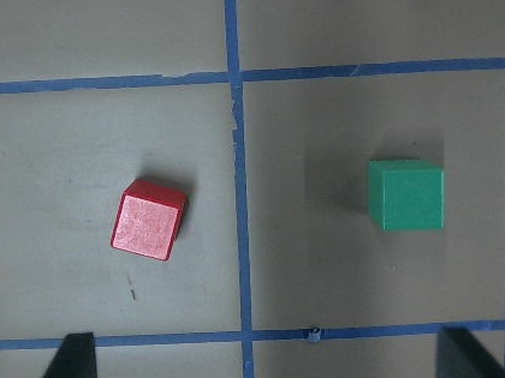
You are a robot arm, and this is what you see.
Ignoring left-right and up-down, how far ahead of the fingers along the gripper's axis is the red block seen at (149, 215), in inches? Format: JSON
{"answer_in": 11.4}
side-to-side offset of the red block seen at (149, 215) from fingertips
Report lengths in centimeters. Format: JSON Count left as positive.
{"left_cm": 7.0}
